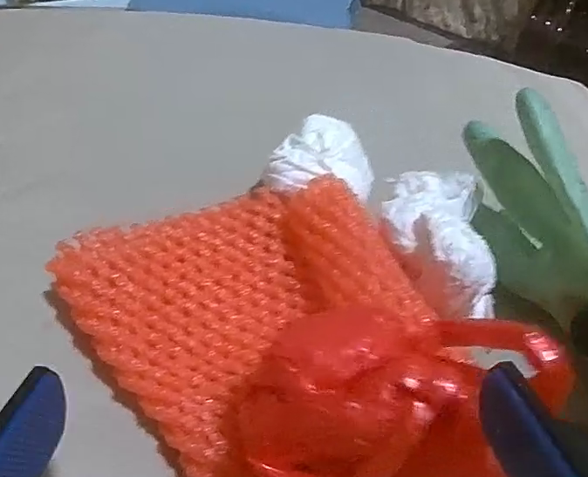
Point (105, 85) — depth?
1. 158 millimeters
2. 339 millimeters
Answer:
2
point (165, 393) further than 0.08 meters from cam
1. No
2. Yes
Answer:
2
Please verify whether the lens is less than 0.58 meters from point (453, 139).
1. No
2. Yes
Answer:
2
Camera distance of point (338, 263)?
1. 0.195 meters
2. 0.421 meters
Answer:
1
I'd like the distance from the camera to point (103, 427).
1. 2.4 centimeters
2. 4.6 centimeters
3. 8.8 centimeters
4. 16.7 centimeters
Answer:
4
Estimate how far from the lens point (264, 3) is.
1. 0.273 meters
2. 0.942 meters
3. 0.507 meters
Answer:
3
